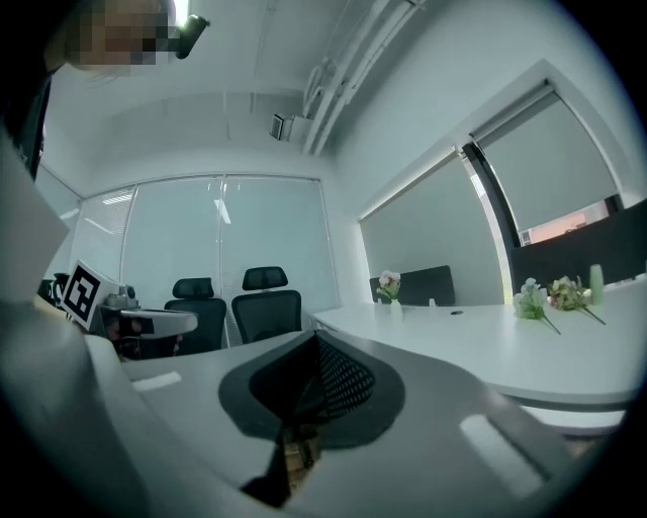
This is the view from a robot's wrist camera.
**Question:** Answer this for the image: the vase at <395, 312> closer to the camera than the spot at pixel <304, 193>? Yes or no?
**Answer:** Yes.

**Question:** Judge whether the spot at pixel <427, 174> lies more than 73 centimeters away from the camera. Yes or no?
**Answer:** Yes.

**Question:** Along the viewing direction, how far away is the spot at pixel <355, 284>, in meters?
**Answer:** About 1.661 meters.

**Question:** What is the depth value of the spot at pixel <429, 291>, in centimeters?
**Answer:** About 86.2 centimeters.

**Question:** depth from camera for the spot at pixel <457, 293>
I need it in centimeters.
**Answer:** About 80.2 centimeters.

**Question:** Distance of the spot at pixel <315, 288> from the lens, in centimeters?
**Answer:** About 154.5 centimeters.

